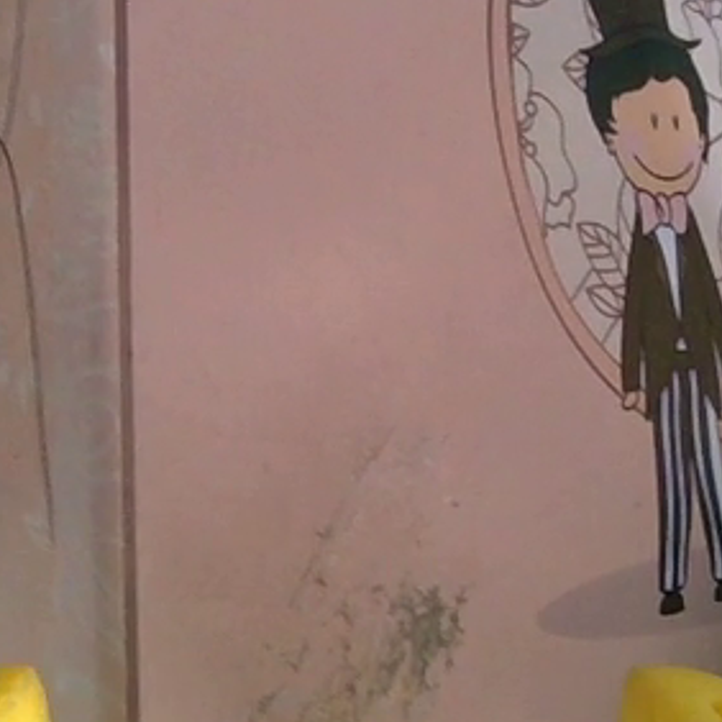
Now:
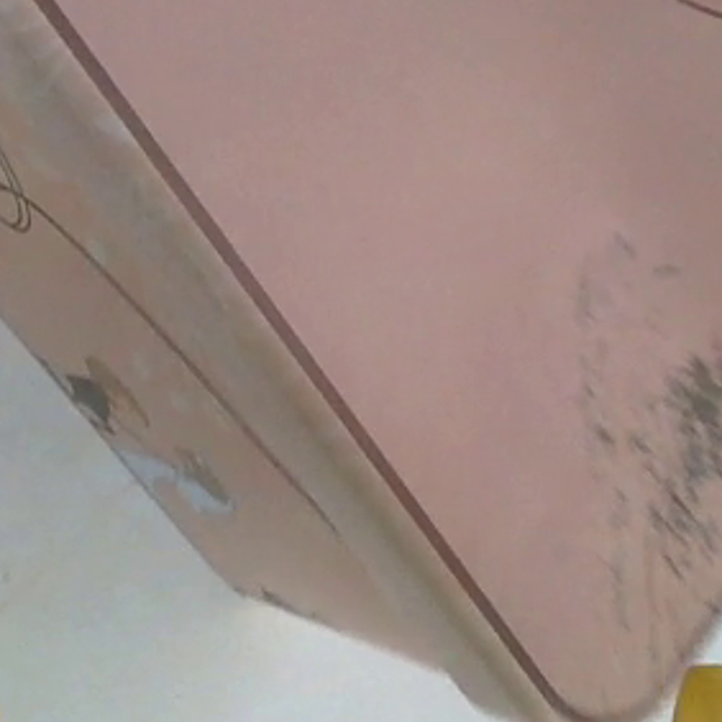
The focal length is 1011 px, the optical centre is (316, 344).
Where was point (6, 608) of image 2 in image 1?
out of view
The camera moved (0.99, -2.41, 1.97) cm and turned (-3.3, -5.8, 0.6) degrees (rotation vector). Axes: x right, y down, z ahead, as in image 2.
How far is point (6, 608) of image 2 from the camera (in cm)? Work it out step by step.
Same point in image 1: out of view, so can't triangulate
Depth by eye ≈ 16.5 cm
